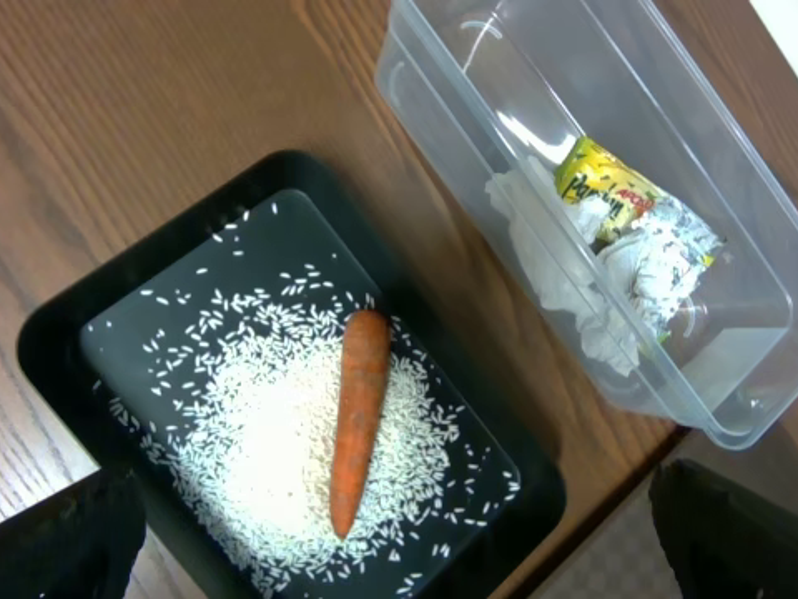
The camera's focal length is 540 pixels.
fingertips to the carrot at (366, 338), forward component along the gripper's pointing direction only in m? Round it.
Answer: 0.20 m ahead.
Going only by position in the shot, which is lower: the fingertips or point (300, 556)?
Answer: Point (300, 556) is lower in the shot.
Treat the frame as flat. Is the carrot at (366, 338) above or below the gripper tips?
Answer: The carrot at (366, 338) appears above the gripper tips in the frame.
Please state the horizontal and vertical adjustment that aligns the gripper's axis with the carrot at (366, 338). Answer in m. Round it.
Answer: The sideways and vertical offset from the gripper's axis to the carrot at (366, 338) is 0.02 m to the left and 0.08 m down.
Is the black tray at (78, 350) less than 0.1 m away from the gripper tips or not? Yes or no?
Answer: no
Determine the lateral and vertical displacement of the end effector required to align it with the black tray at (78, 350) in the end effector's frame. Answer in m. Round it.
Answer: It's 0.17 m to the left and 0.08 m down.
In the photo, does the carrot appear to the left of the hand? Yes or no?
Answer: yes
